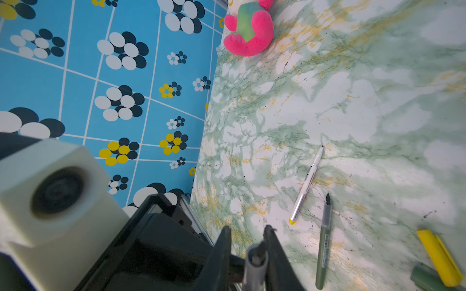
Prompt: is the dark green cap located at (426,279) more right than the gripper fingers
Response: Yes

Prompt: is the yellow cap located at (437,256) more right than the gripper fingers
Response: Yes

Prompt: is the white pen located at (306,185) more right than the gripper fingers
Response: Yes

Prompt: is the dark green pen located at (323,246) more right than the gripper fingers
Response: Yes

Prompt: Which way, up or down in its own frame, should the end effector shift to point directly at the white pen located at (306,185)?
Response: Down

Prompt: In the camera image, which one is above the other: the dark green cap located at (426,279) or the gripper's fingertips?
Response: The gripper's fingertips

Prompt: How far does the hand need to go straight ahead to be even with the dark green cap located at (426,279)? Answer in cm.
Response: 1.6 centimetres

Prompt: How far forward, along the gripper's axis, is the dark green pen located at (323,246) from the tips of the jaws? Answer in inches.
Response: 3.0 inches

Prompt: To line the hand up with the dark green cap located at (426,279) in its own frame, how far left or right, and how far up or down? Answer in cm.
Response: 16.9 centimetres right; 8.9 centimetres down

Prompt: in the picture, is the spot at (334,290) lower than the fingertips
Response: Yes

